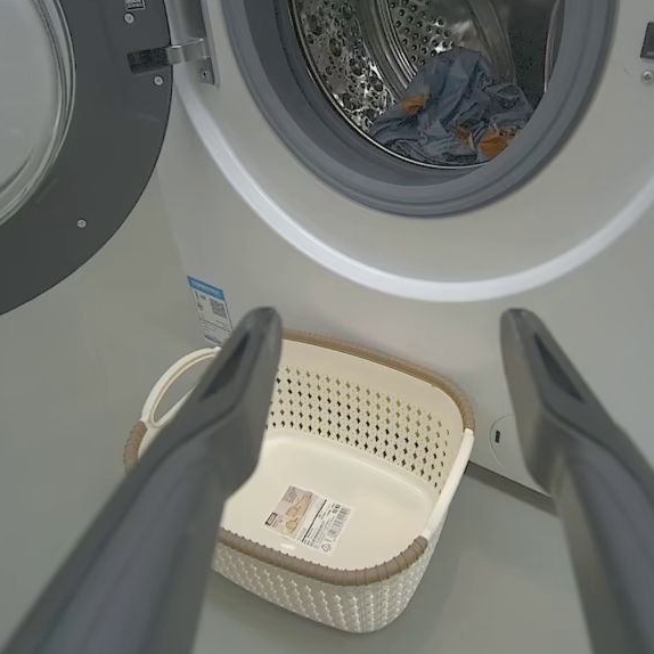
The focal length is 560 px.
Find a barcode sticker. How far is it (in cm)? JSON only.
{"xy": [310, 517], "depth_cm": 57.1}
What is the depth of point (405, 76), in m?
0.722
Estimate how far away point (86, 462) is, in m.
0.645
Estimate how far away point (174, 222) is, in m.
0.657
